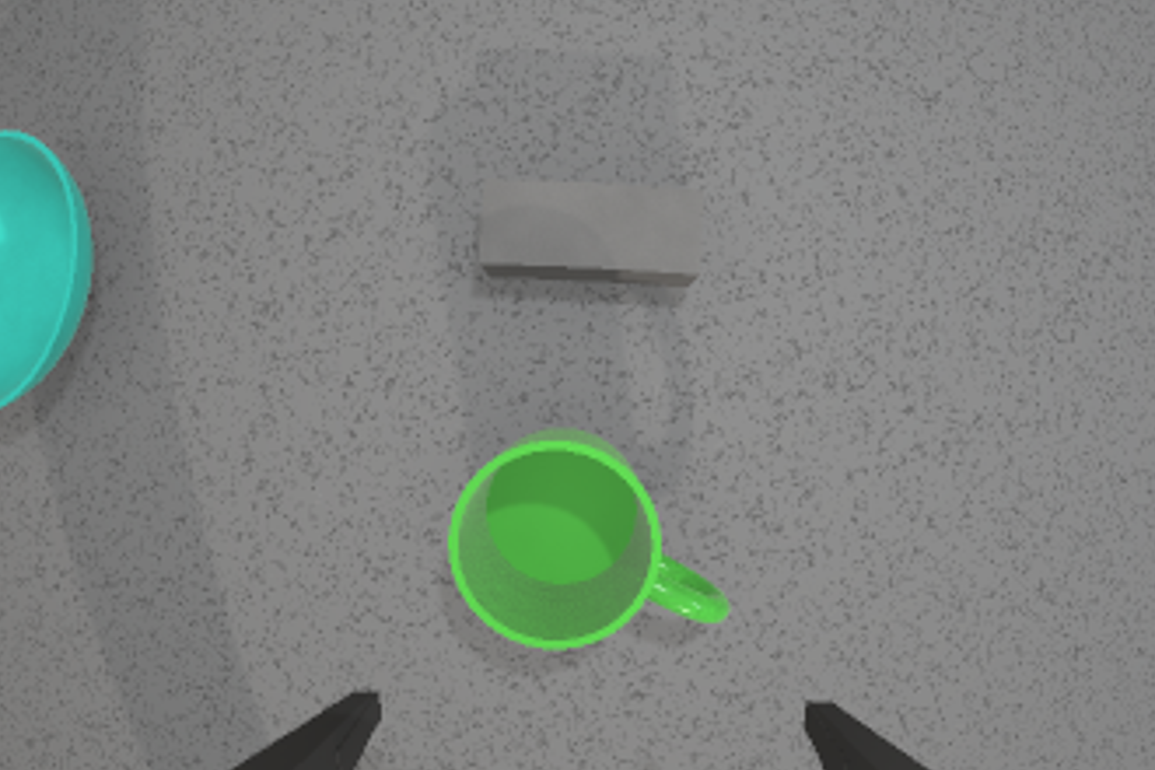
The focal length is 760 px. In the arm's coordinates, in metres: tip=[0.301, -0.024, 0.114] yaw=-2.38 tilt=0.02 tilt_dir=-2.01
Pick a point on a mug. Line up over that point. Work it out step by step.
Mug: at (565, 544)
Spot straight below the gripper: (587, 537)
Offset right in the image: about -0.009 m
Offset up in the image: about -0.004 m
Image right, in the arm's axes = (cos(yaw), sin(yaw)) = (cos(-2.38), sin(-2.38)) = (-0.724, -0.690)
Image up, in the arm's axes = (-sin(yaw), cos(yaw)) = (0.690, -0.724)
Move = offset right * image right + offset up * image up = -0.009 * (-0.724, -0.690) + (-0.004) * (0.690, -0.724) = (0.004, 0.009) m
Goal = tip + move = (0.301, -0.024) + (0.004, 0.009) = (0.305, -0.015) m
Distance to move = sqrt(0.004^2 + 0.009^2) = 0.010 m
Lined up before the move (within 0.02 m)? 0.010 < 0.02, so yes
